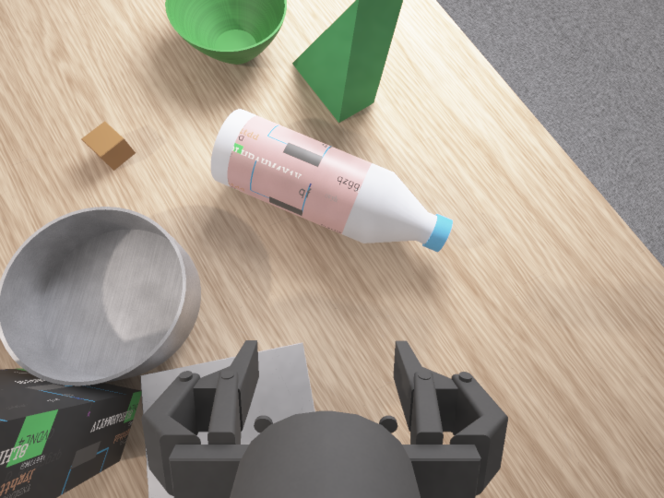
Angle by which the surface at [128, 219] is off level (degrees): 89
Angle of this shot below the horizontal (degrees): 74
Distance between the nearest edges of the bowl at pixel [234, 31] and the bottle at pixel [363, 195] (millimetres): 56
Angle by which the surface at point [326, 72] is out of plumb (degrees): 0
